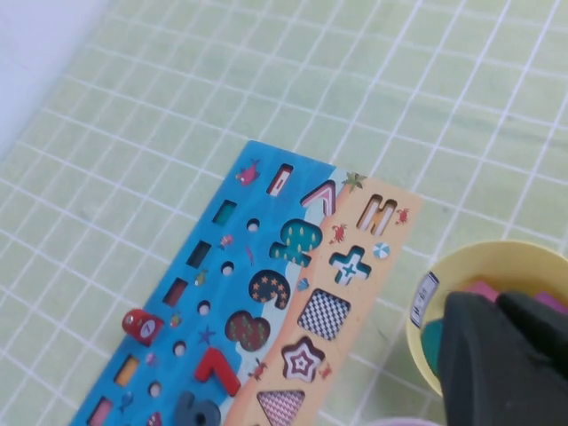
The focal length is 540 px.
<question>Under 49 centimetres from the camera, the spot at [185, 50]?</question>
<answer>No.</answer>
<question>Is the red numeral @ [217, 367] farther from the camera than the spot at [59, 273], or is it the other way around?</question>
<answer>Between the red numeral @ [217, 367] and the spot at [59, 273], the one lying at greater depth is the spot at [59, 273].</answer>
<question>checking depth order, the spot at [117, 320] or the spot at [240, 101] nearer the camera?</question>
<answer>Between the spot at [240, 101] and the spot at [117, 320], the nearer to the camera turns out to be the spot at [117, 320].</answer>
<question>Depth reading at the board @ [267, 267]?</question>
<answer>From where the picture was taken, the board @ [267, 267] is about 47.1 centimetres away.</answer>
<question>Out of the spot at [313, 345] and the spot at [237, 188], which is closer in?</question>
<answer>Between the spot at [313, 345] and the spot at [237, 188], the lens is nearest to the spot at [313, 345].</answer>
